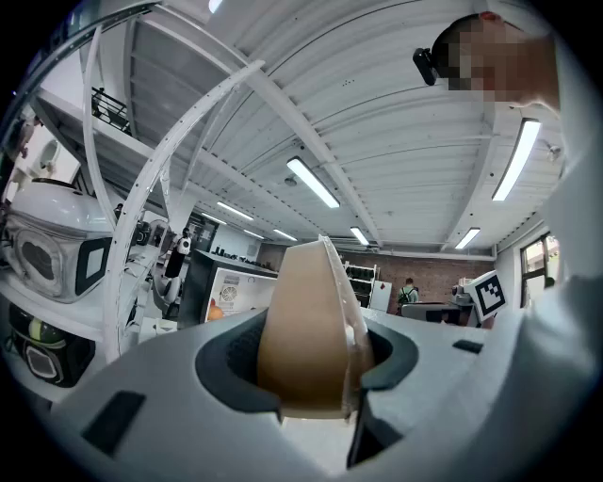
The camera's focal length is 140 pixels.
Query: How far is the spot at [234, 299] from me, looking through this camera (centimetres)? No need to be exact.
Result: 71
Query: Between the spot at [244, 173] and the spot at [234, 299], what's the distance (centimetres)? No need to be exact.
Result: 284
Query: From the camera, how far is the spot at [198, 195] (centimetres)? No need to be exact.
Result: 410
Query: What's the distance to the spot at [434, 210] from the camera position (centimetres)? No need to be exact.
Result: 215
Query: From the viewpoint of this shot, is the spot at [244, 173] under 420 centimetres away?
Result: Yes
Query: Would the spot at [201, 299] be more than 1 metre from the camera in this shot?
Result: No
